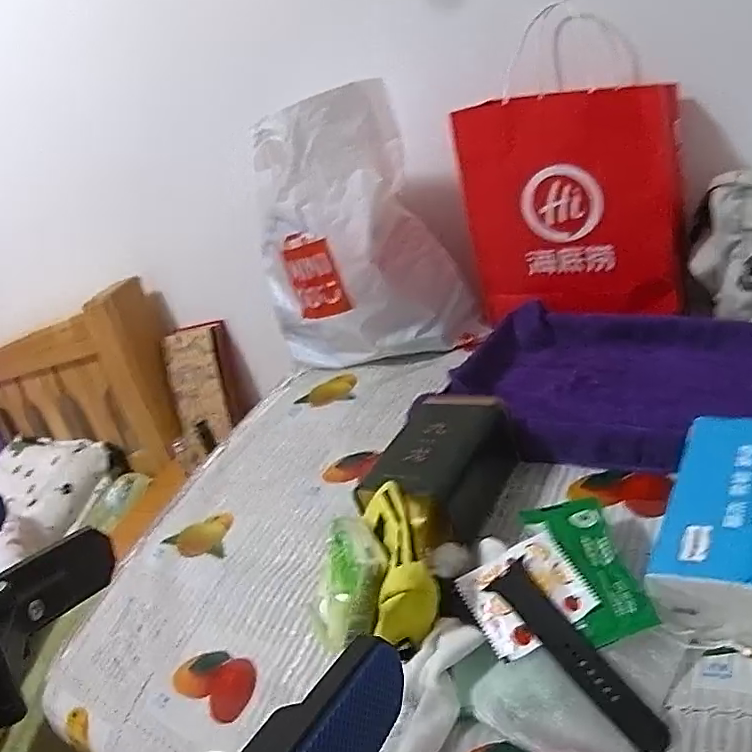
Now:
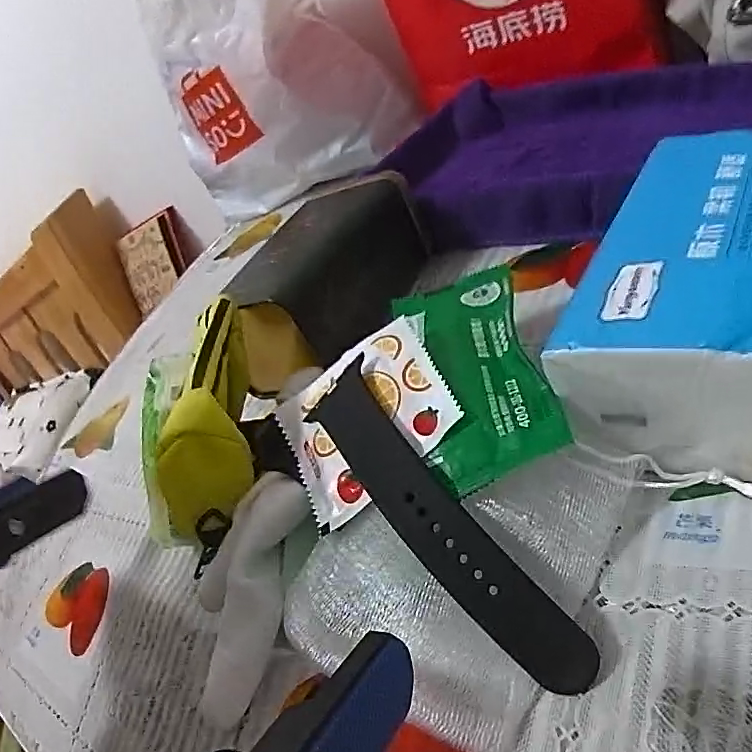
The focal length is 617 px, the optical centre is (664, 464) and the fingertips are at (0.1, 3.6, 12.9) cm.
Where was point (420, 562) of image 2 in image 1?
[571, 682]
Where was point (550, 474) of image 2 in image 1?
[644, 638]
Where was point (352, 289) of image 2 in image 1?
[472, 483]
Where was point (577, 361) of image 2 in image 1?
[665, 581]
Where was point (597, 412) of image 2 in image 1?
[671, 607]
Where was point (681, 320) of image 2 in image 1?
[723, 565]
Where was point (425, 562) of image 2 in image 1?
[575, 681]
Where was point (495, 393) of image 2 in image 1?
[609, 589]
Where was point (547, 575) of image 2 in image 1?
[643, 692]
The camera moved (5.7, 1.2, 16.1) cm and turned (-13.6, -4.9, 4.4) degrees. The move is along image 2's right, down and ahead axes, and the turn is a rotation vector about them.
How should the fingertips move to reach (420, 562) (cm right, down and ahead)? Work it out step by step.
Same point in image 1: (571, 682)
Lens distortion: significant, but it mostly cancels in the depth
With the camera's turn undone = (571, 682) rotated by (13.6, 4.9, -4.4) degrees = (639, 530)
Disparity in x = 639 - 420 = 219 px
Pixels from centre = 639 - 664 = -25 px
Depth = (focal length × move right - pixels from centre × move ahead) / disparity = (617 × 5.7 - (-25) × 16.1) / 219 = (3516.9 - (-402.5)) / 219 = 3919.4 / 219 = 17.9 cm
Right of the camera ≈ -7.6 cm
Down from the camera ≈ 3.0 cm
From the fingertips = (right, down, depth) - fingertips = (-7.6, 3.0, 17.9) - (0.1, 3.6, 12.9) = (-7.7, -0.6, 5.0) cm
Would the fingertips close on that exact spot? no
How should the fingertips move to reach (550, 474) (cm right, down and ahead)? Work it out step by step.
Same point in image 1: (644, 638)
Lens distortion: small
With the camera's turn undone = (644, 638) rotated by (13.6, 4.9, -4.4) degrees = (704, 486)
Disparity in x = 704 - 550 = 154 px
Pixels from centre = 704 - 664 = 40 px
Depth = (focal length × move right - pixels from centre × move ahead) / disparity = (617 × 5.7 - 40 × 16.1) / 154 = (3516.9 - 644) / 154 = 2872.9 / 154 = 18.7 cm
Right of the camera = (x - centre x) × depth / focal length = (550 - 664) × 18.7 / 617 = -3.5 cm
Down from the camera = (y - centre y) × depth / focal length = (474 - 464) × 18.7 / 617 = 0.3 cm
From the fingertips = (right, down, depth) - fingertips = (-3.5, 0.3, 18.7) - (0.1, 3.6, 12.9) = (-3.6, -3.3, 5.8) cm
Would the fingertips close on that exact spot? no
